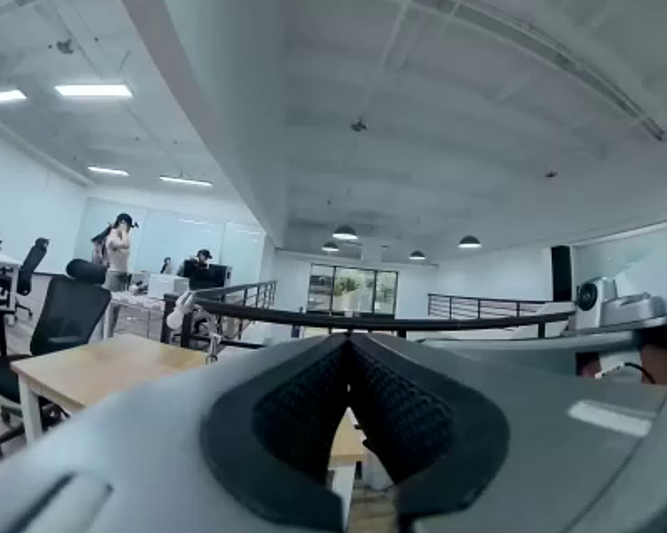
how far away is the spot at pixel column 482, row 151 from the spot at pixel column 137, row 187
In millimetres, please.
7369 millimetres.
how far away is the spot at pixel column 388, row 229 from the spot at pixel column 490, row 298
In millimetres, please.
3082 millimetres.
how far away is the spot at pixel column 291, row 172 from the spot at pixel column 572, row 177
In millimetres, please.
5827 millimetres.
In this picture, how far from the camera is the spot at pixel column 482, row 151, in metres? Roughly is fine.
3.54 metres.
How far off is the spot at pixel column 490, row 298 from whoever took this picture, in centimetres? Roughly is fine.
565 centimetres.
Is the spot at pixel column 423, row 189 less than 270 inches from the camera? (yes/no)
Yes.
